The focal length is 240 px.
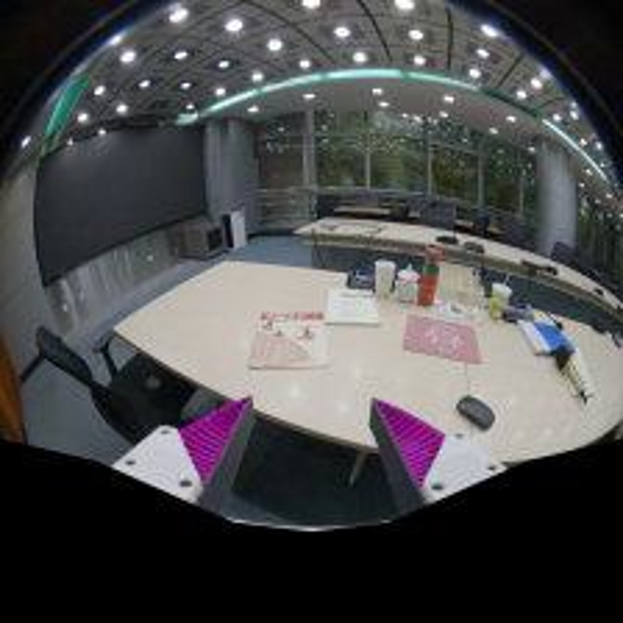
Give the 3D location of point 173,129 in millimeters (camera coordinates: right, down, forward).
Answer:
(-2530, -3324, 2885)

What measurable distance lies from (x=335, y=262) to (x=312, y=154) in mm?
3568

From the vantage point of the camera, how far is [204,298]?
101.8 centimetres

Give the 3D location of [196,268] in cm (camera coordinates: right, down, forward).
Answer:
(-207.7, -76.1, 397.8)

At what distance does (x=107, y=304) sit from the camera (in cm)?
275.5

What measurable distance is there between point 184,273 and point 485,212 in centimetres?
626.0

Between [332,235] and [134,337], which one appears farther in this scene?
[332,235]

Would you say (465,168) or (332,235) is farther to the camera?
(465,168)

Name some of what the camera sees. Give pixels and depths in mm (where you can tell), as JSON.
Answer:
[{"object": "pink mat", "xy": [440, 337], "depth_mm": 703}, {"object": "black chair", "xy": [98, 385]}, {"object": "tabletop", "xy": [196, 329], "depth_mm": 803}, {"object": "mouse", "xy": [474, 413], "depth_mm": 419}]

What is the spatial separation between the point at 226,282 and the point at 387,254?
1.470 m

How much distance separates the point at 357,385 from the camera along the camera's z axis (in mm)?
567

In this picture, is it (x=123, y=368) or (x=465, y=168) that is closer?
(x=123, y=368)

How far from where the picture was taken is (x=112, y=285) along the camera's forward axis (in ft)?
9.263

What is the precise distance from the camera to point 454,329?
73.9 centimetres

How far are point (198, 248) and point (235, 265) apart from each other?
3178mm

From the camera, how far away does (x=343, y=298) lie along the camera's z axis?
3.083ft

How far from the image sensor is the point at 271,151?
470.8 cm

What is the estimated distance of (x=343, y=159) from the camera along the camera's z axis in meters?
4.540
